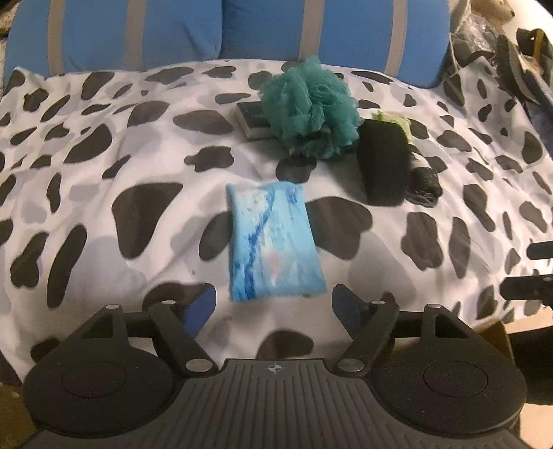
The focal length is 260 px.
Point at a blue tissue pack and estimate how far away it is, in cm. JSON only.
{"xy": [275, 259], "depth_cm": 21.5}
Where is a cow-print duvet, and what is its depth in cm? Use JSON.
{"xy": [118, 165], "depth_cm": 26.6}
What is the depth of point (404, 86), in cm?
47.1
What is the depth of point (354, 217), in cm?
26.5
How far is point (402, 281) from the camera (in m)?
0.234
